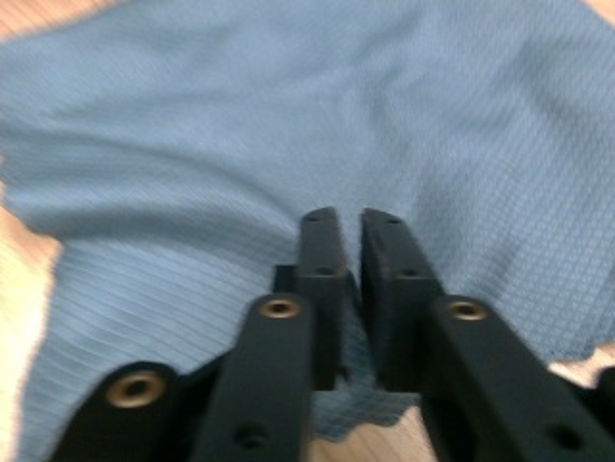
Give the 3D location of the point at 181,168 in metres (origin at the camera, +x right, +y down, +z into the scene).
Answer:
(-0.037, -0.018, 0.124)

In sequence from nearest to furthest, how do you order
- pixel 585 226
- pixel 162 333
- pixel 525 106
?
pixel 162 333 < pixel 585 226 < pixel 525 106

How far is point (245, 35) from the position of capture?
167 mm

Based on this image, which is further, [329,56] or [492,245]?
[329,56]

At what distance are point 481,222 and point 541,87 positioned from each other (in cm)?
7.1

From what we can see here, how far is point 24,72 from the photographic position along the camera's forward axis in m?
0.16

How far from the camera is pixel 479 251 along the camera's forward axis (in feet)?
0.34

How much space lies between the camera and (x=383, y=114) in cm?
14.3

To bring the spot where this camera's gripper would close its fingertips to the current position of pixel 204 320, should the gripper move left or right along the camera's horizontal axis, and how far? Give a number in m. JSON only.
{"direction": "left", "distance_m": 0.034}

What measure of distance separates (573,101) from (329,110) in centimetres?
8.5

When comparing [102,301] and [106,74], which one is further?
[106,74]

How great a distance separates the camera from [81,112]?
0.482ft

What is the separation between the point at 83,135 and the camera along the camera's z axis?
0.14 meters

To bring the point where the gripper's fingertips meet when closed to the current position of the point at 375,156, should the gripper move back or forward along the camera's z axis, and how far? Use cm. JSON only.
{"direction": "forward", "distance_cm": 2.1}

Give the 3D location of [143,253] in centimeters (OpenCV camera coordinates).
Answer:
(-4.0, 0.5, 10.1)

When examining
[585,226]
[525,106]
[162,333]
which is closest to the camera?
[162,333]

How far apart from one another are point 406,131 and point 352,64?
1.49 inches

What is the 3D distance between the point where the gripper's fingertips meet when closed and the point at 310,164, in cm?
3.9

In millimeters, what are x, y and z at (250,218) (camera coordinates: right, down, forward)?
(-14, -3, 105)

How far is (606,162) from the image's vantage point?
13.2 centimetres

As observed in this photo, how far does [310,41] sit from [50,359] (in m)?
0.14

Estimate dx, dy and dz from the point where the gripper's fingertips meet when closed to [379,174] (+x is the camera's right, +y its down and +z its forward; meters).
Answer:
(0.011, -0.023, 0.011)

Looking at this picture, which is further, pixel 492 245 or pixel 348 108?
pixel 348 108

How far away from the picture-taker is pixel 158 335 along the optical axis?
93mm

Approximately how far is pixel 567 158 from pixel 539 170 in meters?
0.01

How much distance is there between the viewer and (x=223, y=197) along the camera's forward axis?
0.11 m

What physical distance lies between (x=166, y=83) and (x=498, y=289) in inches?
5.18
